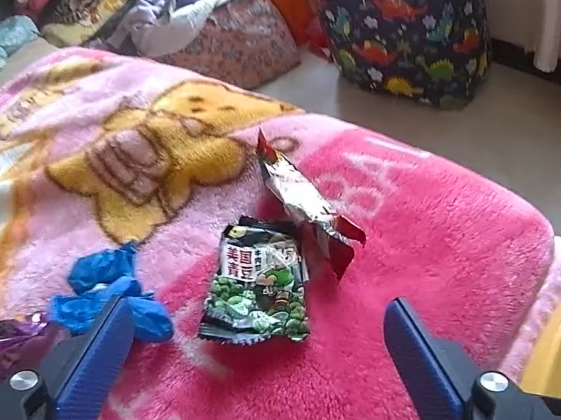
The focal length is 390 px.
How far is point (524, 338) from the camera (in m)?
0.159
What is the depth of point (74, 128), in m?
0.385
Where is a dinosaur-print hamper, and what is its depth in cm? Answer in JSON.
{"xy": [413, 37], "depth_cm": 89.3}
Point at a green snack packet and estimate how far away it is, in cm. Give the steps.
Position in the image: (256, 287)
Endpoints: (215, 276), (303, 292)
Size in pixels = sqrt((303 - 215)^2 + (292 - 276)^2) = 89 px
Real size: about 4.4 cm
Depth = focal length * real size / size in pixels = 390 * 4.4 / 89 = 19.3 cm
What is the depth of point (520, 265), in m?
0.181
